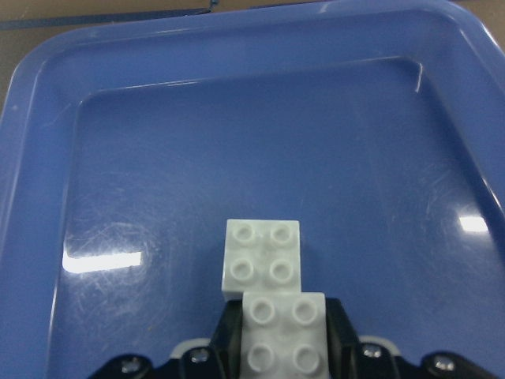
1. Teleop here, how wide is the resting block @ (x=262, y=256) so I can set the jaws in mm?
31 millimetres
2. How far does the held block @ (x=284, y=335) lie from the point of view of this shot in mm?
133 millimetres
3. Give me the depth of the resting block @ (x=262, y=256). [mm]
152 millimetres
